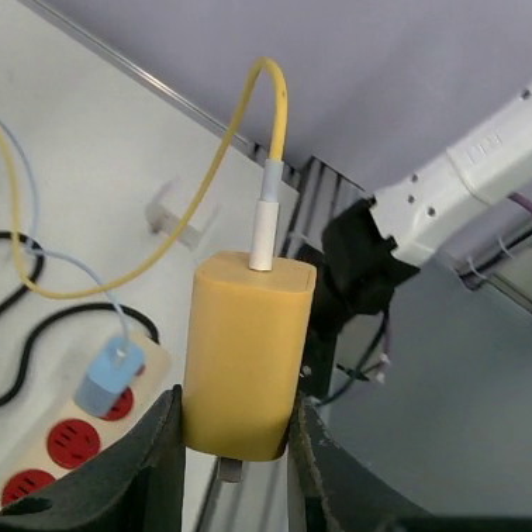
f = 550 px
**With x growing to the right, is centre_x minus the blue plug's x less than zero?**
no

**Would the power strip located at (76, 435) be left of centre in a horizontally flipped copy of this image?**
no

